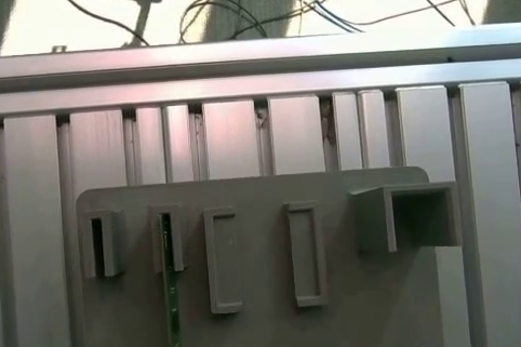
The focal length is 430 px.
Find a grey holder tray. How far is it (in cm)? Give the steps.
Position in the image: (308, 278)
Edge pixels: (86, 336), (438, 310)
Size in the image = sqrt((438 - 86)**2 + (336 - 310)**2) = 353 px
Physical size ~ 20.5 cm
Depth = focal length * physical size / size in the image = 430 * 20.5 / 353 = 25.0 cm
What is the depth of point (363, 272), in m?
0.25
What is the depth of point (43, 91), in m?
0.26
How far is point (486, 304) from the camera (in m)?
0.26
